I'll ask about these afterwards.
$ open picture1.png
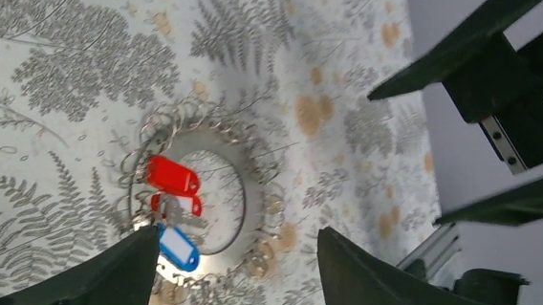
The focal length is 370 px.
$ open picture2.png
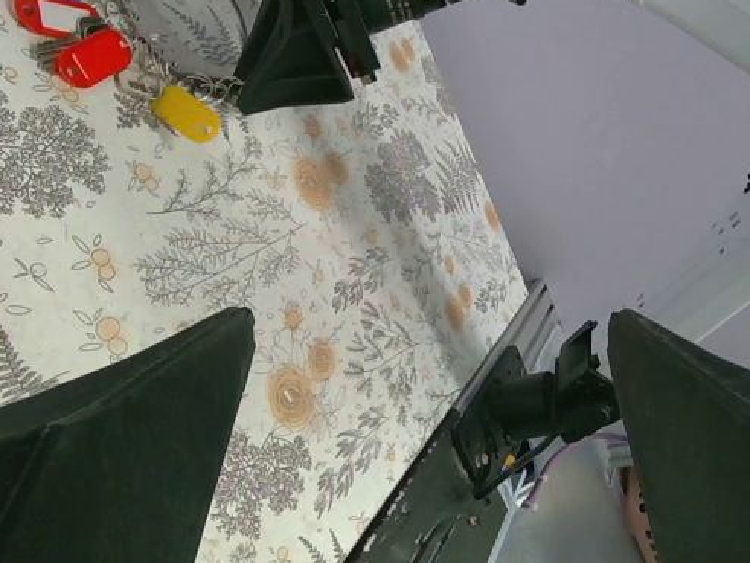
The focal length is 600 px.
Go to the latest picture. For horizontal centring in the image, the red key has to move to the right.
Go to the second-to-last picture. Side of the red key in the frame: left.
